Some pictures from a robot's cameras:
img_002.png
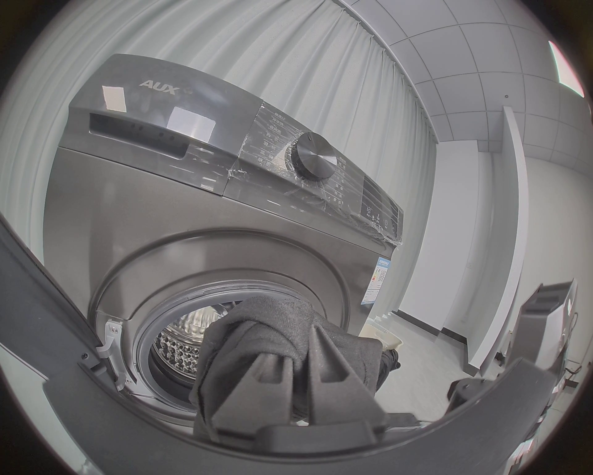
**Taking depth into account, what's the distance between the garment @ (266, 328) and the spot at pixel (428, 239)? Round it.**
257 centimetres

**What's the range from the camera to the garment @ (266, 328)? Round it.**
7 centimetres

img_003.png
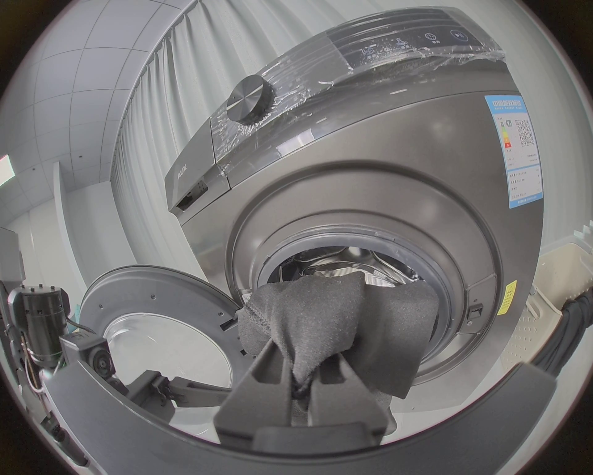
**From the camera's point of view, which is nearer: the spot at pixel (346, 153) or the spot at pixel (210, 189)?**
The spot at pixel (346, 153)

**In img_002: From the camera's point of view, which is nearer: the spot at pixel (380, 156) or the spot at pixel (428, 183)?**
The spot at pixel (380, 156)

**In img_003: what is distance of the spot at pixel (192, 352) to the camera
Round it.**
24 centimetres

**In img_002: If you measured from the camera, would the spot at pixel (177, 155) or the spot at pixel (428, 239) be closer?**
The spot at pixel (177, 155)

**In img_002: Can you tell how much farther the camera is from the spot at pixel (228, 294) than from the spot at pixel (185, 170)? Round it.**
5 centimetres

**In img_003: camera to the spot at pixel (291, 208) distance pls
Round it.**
19 centimetres

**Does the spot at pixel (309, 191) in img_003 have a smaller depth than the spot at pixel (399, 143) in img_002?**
Yes

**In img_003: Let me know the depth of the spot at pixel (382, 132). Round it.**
12 centimetres

